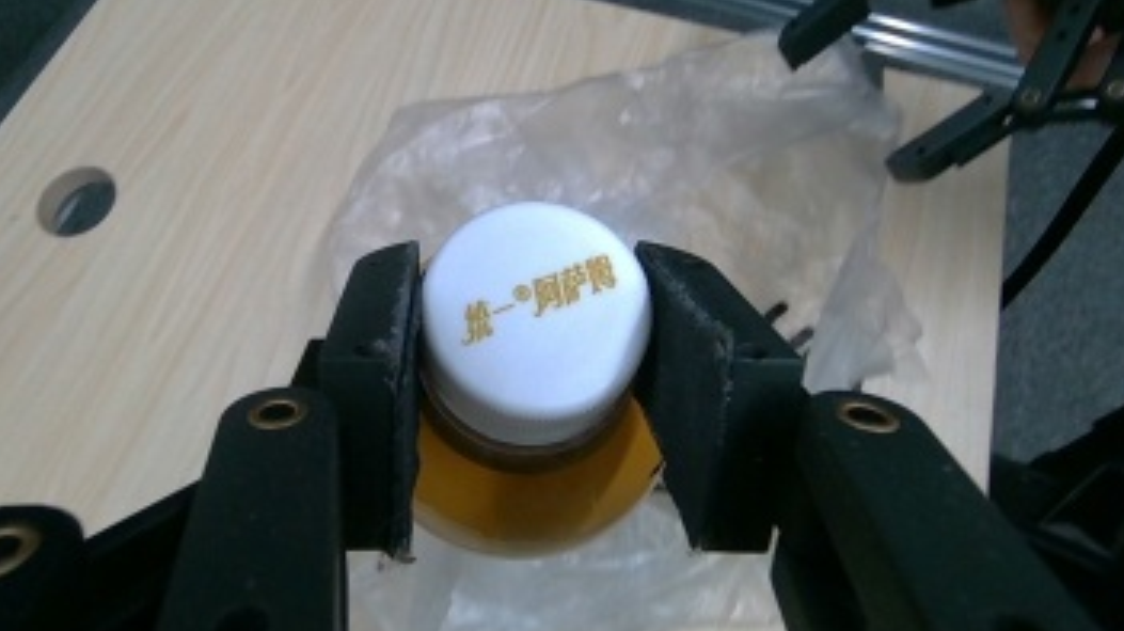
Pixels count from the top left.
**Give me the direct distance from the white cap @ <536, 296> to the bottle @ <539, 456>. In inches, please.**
around 0.9 inches

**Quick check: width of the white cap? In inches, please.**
around 1.1 inches

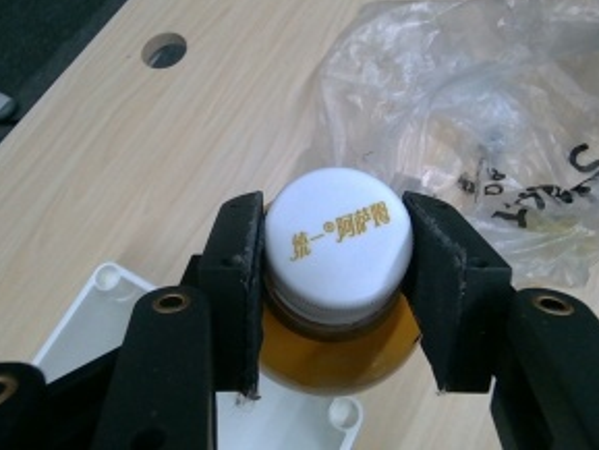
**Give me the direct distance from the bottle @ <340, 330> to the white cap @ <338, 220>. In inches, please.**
around 0.9 inches

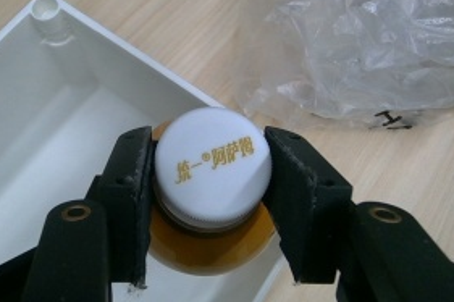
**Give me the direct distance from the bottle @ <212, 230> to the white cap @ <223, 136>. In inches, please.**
around 1.0 inches

